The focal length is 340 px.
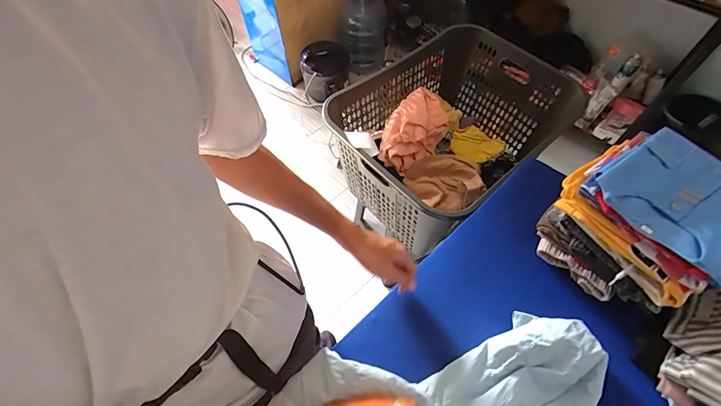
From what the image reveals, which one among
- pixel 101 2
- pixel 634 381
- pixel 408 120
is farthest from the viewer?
pixel 408 120

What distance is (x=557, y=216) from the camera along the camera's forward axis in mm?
568

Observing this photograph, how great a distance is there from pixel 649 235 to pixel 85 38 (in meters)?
0.566

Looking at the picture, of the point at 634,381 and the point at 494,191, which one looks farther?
the point at 494,191

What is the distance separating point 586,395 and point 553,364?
5.9cm

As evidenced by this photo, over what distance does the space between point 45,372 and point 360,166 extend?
2.156ft

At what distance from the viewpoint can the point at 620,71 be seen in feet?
5.173

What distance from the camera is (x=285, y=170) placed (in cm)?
45.4

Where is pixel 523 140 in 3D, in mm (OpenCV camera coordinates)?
(493, -191, 1021)

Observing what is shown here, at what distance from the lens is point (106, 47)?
0.585 feet

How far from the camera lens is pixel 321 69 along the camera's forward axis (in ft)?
5.673

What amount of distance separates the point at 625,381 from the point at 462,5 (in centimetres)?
181.4

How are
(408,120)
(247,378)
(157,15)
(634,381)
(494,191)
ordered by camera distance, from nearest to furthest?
(157,15), (247,378), (634,381), (494,191), (408,120)

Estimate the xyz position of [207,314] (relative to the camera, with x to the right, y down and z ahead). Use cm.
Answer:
(-14.0, 10.2, 30.9)

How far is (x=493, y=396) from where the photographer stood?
0.446m

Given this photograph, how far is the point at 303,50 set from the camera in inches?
70.25

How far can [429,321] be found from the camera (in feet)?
1.775

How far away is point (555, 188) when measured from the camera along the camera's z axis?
0.635 m

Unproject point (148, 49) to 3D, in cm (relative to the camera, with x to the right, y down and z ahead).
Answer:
(-13.0, -9.4, 20.5)

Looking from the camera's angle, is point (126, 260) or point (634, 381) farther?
point (634, 381)

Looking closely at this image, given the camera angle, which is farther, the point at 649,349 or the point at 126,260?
the point at 649,349

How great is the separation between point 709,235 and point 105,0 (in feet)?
2.014

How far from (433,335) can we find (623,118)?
158.7 centimetres
